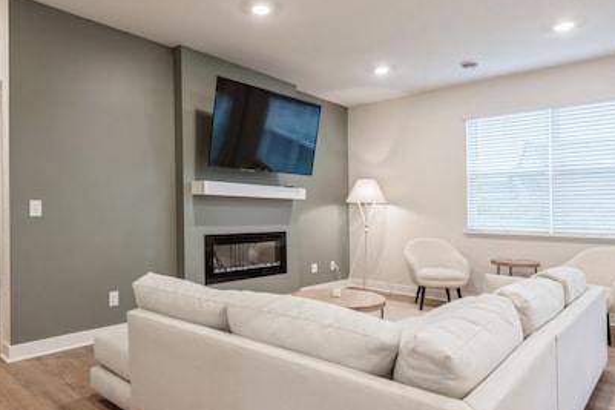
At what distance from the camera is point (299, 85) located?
17.0 feet

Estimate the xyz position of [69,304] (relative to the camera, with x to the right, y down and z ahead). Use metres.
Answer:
(-1.84, 0.77, 3.26)

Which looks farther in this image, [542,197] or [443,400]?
[542,197]

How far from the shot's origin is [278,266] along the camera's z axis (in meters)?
4.95

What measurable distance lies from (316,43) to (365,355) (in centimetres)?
323

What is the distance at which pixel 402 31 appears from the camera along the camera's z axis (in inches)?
144

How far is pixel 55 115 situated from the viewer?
3207 mm

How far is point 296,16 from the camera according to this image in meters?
3.36

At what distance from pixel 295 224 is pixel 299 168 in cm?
70

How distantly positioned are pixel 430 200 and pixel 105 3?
3971 mm

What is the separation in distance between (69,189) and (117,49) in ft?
4.07

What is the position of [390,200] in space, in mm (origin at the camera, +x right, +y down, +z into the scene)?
(1070, -52, 5739)

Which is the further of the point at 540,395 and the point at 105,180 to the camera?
the point at 105,180

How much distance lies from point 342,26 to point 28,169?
2616 mm

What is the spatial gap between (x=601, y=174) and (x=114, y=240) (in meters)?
4.50

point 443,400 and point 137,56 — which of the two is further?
point 137,56

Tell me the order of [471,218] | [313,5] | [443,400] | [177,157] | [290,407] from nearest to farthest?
[443,400], [290,407], [313,5], [177,157], [471,218]

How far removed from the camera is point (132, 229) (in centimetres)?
367

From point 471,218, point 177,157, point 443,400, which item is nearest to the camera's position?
point 443,400

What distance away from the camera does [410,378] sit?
3.95 feet

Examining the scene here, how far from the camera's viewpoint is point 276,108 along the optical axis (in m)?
4.53

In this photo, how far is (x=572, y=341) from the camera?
1.89 meters

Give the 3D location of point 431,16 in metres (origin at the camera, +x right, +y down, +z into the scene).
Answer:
(0.93, -1.42, 3.38)
